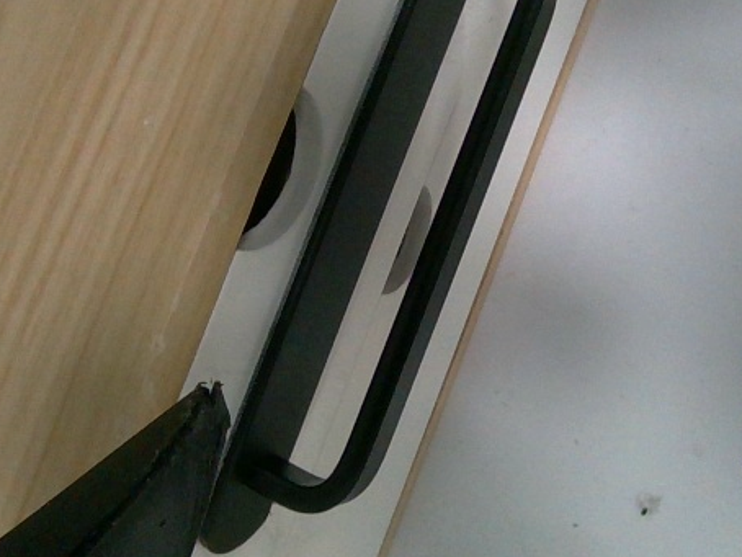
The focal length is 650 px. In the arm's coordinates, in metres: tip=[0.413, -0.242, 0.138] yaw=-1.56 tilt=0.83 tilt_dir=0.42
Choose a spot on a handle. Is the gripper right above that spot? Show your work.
Handle: at (510, 64)
Where the gripper would land: (620, 399)
Error right in the picture ≈ -0.010 m
Error up in the picture ≈ 0.089 m
Picture right, in the arm's axes = (cos(yaw), sin(yaw)) = (cos(-1.56), sin(-1.56)) = (0.011, -1.000)
Picture up, in the arm's axes = (-sin(yaw), cos(yaw)) = (1.000, 0.011)
Move = error right * picture right + error up * picture up = -0.010 * (0.011, -1.000) + 0.089 * (1.000, 0.011) = (0.089, 0.011) m
Goal = tip + move = (0.413, -0.242) + (0.089, 0.011) = (0.502, -0.231) m
Distance to move = sqrt(0.089^2 + 0.011^2) = 0.090 m
Lined up (within 0.02 m)? 0.090 >= 0.02, so no
